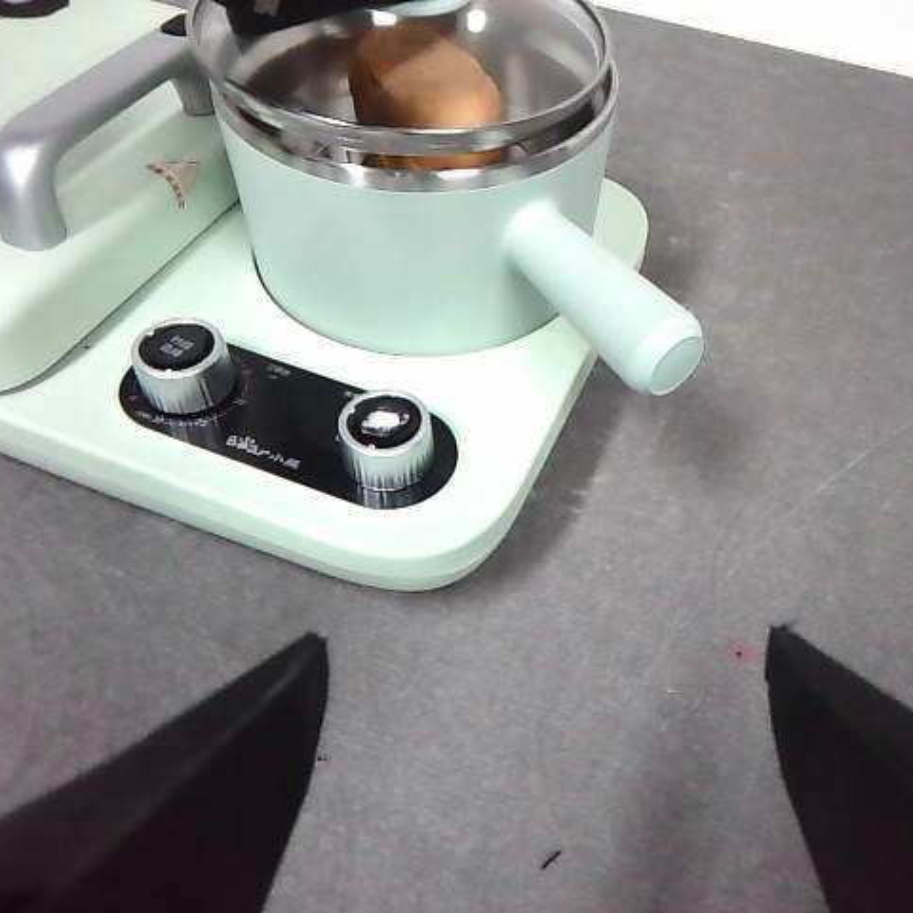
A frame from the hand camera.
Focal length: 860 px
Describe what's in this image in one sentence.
A mint green cooking appliance with two knobs and a pot holding a brown, potato-like item sits on a gray surface, with black gripper fingers in the foreground.
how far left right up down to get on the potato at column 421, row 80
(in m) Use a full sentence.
To center the potato at column 421, row 80 on the tool axis, the gripper moves 0.05 m to the left and 0.09 m up.
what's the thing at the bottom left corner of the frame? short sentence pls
It's a black gripper finger.
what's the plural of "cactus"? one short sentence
The plural of "cactus" is "cacti" or "cactuses".
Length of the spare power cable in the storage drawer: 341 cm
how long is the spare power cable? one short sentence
The spare power cable is 341 cm long.
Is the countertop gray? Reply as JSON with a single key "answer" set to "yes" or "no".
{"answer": "yes"}
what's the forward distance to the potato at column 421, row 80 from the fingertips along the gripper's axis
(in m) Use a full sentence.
The forward offset of the potato at column 421, row 80 from the gripper's fingertips along the gripper's axis is 0.26 m.
